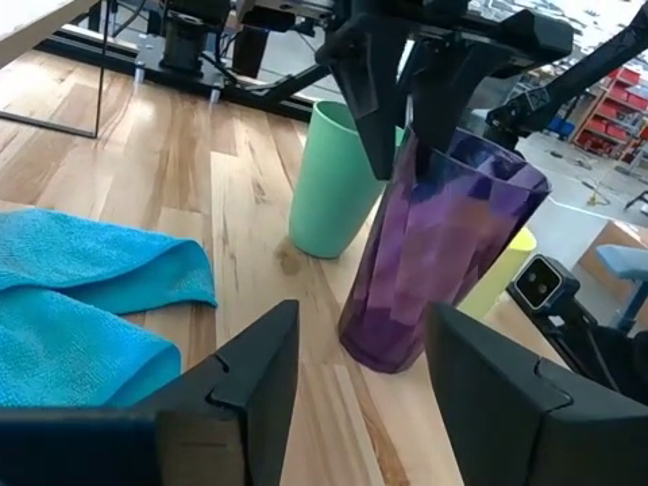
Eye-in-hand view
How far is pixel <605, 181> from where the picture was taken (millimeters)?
About 4136 mm
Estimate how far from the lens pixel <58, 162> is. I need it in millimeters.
About 387 mm
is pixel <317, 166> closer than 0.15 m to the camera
No
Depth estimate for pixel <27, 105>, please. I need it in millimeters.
About 455 mm
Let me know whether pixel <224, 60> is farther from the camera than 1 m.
No
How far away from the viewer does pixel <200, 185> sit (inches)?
About 17.3 in
